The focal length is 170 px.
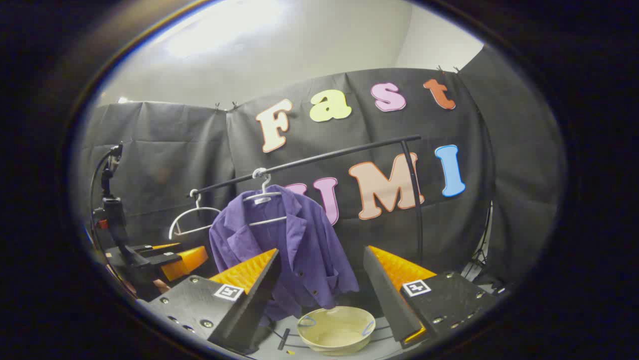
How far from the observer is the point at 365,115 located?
0.79 meters

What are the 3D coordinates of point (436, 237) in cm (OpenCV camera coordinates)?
(63.0, 34.6, 63.7)

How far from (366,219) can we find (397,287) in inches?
28.70

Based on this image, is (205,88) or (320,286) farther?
(205,88)

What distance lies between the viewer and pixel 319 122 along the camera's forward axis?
0.86 meters

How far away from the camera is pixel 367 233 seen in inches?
29.55

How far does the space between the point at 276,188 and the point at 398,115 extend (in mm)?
750

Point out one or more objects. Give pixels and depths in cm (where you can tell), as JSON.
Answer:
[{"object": "hamper", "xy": [336, 328]}, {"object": "jacket", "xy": [289, 250], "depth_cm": 45.4}]

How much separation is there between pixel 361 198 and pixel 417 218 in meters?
0.36

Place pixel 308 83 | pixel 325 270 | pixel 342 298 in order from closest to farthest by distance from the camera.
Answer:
pixel 325 270, pixel 342 298, pixel 308 83

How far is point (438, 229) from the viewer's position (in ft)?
2.09

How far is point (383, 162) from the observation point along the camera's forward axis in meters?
0.73

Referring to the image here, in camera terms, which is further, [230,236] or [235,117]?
[235,117]

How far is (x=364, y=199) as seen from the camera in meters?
0.75

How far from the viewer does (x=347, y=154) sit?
2.585ft

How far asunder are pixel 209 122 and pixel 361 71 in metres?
1.09

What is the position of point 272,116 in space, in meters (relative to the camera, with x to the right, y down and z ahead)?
(-0.306, -0.470, 0.945)

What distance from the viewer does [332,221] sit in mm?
799
